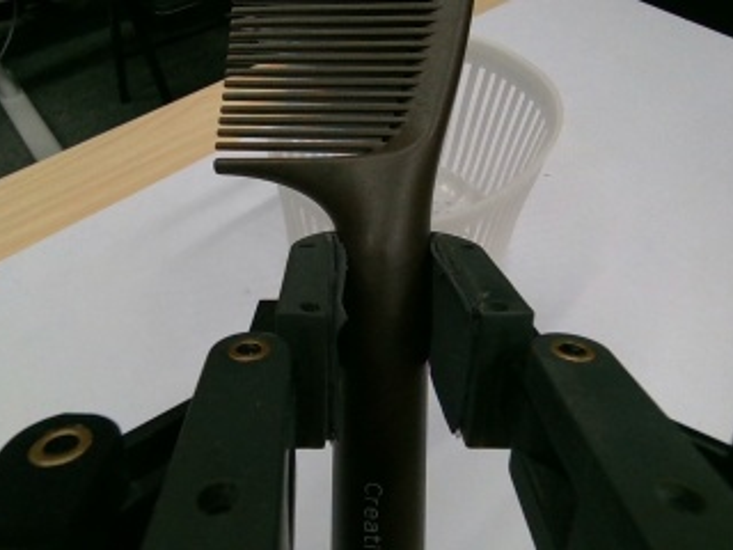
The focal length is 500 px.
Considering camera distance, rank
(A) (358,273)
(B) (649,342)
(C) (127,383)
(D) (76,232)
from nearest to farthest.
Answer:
1. (A) (358,273)
2. (C) (127,383)
3. (B) (649,342)
4. (D) (76,232)

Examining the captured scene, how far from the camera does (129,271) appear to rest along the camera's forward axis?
0.273 m

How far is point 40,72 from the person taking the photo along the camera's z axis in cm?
147.5

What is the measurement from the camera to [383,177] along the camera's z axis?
0.097 metres

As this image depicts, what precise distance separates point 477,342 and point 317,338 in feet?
0.082

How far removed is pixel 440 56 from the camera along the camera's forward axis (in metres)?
0.102

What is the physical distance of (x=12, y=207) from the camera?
0.325 meters

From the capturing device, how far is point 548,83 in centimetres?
23.1

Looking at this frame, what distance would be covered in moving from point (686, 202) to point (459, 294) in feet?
1.026

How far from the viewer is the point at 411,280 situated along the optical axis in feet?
0.329

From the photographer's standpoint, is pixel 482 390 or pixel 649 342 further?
pixel 649 342

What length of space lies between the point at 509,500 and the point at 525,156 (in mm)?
160

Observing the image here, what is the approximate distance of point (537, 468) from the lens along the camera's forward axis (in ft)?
0.239

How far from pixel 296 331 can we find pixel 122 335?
0.674 feet

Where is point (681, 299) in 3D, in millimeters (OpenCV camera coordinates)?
(174, 13, 280)

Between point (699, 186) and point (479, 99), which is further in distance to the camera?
point (699, 186)

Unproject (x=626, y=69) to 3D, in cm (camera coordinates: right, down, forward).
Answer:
(21.5, -17.0, 41.7)
